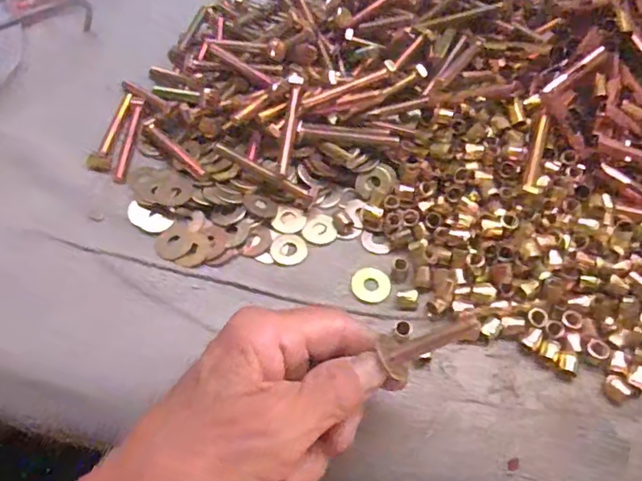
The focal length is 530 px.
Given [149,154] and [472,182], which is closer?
[472,182]

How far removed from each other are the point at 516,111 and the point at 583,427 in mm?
177

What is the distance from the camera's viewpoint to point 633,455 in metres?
0.250

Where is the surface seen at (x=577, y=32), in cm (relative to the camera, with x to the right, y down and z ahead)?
(16.7, -13.5, 33.8)

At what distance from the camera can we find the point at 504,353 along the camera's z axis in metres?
0.272

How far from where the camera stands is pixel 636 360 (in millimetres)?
263

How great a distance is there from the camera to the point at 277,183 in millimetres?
321

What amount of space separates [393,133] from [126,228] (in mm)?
169

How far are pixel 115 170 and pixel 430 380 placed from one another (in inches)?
8.86

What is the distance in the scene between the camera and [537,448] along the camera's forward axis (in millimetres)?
250

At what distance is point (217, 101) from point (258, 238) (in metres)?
0.095

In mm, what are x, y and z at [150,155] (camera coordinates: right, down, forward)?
(-110, -55, 344)

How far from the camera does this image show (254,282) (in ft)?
0.969

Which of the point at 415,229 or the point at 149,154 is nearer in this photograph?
the point at 415,229

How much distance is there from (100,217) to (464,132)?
0.222 m

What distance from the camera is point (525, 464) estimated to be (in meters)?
0.249

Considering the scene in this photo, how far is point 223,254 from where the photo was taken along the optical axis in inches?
11.85

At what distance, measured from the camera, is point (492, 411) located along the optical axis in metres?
0.256

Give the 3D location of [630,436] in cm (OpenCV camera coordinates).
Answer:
(14.5, 9.2, 25.2)

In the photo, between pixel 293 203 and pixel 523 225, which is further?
pixel 293 203

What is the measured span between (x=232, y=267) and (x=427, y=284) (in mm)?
108
